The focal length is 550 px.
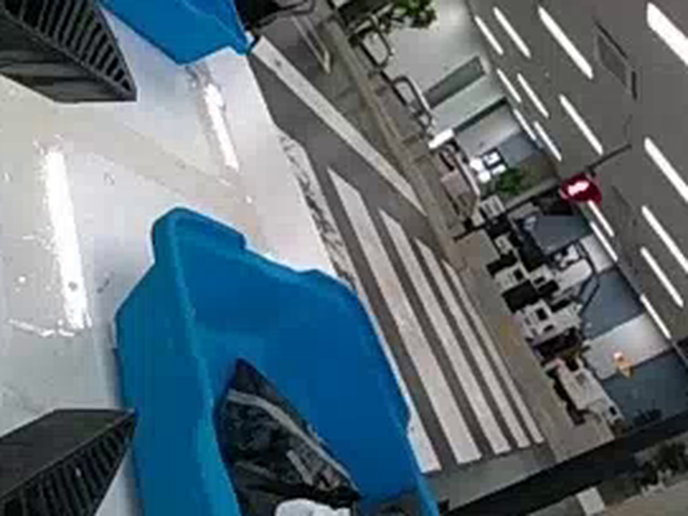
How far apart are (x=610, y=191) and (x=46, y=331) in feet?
28.818

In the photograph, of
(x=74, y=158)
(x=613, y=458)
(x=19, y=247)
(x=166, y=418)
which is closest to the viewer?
(x=166, y=418)

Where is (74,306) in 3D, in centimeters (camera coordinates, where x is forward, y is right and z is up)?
(30.5, -15.0, -2.7)

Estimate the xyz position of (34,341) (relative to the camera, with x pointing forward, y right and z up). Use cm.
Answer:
(27.0, -15.3, -4.1)

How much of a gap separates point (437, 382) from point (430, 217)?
3881 mm

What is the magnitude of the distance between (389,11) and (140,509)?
7.867 metres

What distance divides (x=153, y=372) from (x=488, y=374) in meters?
5.364

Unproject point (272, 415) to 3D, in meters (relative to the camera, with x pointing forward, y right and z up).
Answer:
(0.346, -0.045, -0.099)

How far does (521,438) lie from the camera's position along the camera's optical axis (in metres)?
5.143

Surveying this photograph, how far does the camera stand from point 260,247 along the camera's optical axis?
0.552 metres

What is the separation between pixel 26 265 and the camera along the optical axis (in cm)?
28.9

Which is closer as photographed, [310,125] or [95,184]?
[95,184]

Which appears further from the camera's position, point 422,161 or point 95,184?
point 422,161

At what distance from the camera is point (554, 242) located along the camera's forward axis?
8.558m

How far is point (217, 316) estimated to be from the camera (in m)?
0.388

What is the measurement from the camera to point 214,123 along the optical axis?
614 mm

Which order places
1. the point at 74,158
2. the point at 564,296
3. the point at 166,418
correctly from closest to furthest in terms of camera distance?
the point at 166,418 < the point at 74,158 < the point at 564,296

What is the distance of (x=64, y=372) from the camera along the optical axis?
27.6cm

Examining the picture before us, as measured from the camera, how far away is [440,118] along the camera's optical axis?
25.314 ft

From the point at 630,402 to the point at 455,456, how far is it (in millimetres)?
9693

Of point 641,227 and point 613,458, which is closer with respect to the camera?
point 613,458

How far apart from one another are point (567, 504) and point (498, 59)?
539.5cm

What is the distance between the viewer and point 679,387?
11107mm
